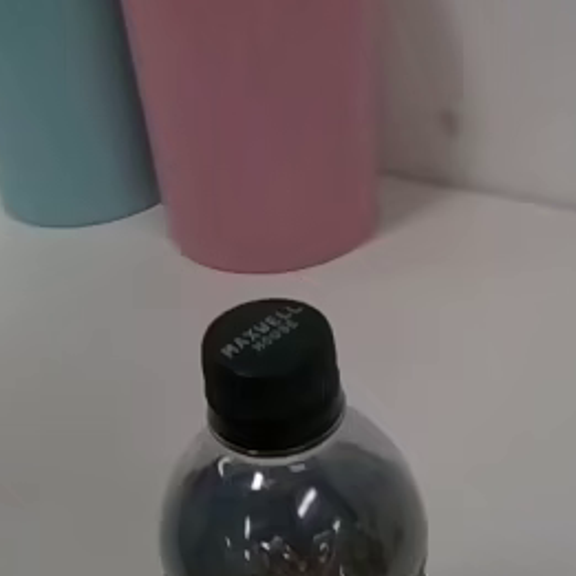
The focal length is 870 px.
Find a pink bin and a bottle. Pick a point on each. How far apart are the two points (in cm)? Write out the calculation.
Pink bin: at (252, 40), depth ≈ 47.8 cm
Bottle: at (292, 559), depth ≈ 19.6 cm
Difference across the image ≈ 18.4 cm
Depth difference = 47.8 - 19.6 = 28.2 cm
Total distance = √(difference across the image² + depth difference²) = √(18.4² + 28.2²) = 33.7 cm
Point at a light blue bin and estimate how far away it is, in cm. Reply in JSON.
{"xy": [32, 5], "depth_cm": 54.8}
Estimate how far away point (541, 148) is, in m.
0.583
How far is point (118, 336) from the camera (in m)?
0.509
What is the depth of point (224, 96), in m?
0.497
